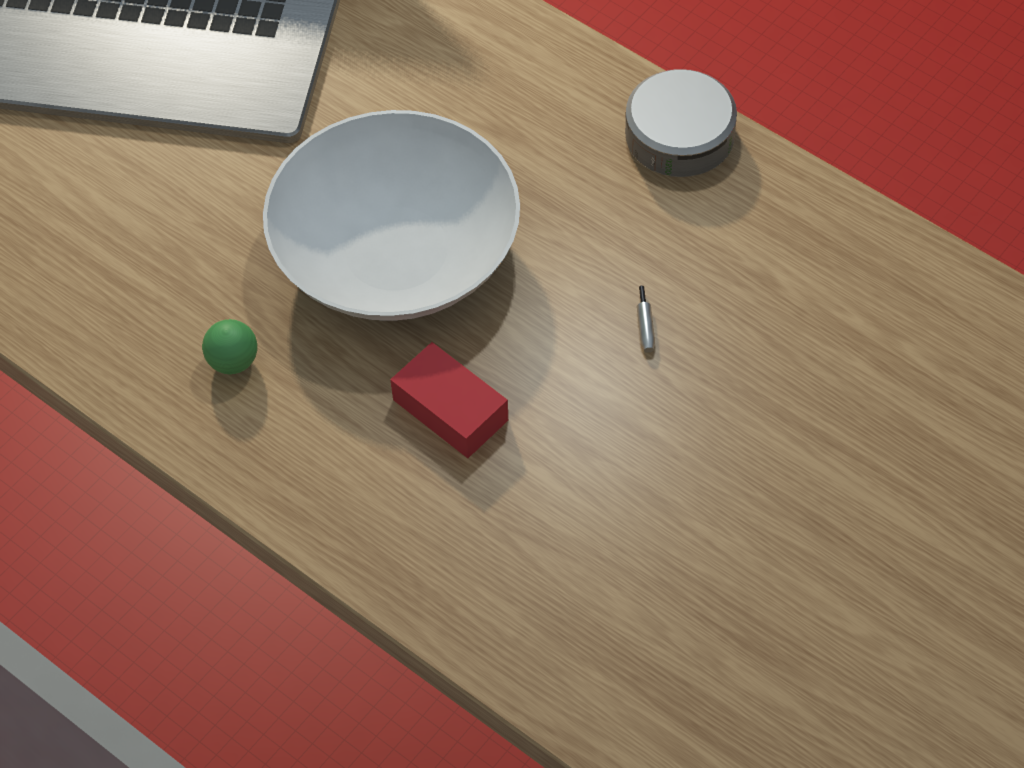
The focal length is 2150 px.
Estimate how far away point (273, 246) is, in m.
1.562
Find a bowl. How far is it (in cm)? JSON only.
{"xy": [391, 214], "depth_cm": 163.3}
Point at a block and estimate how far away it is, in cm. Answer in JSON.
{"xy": [449, 400], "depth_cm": 151.3}
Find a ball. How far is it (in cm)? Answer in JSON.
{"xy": [229, 346], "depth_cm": 153.2}
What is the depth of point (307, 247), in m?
1.604
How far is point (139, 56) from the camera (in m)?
1.715
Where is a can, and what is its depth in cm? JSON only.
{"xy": [680, 123], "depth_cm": 163.4}
